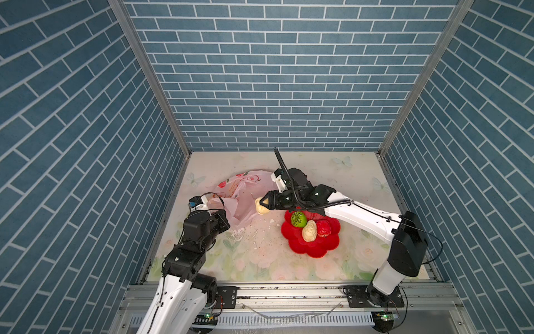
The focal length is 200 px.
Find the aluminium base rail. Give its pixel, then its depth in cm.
(444, 309), 75.1 cm
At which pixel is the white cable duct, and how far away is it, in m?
(351, 317), 0.718 m
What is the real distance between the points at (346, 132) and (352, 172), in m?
0.234
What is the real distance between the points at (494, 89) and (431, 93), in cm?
27.8
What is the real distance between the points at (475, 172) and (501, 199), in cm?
11.1
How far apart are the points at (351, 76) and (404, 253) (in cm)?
76.8
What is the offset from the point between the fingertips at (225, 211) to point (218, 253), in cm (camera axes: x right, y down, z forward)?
-5.4, 19.5, 9.2
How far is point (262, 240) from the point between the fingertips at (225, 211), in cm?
23.6
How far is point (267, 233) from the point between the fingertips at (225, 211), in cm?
24.9
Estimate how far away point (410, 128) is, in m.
1.015
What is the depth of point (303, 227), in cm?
88.1
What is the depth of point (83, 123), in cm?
59.3
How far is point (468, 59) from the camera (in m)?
0.716
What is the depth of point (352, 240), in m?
0.898
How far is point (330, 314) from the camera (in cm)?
72.0
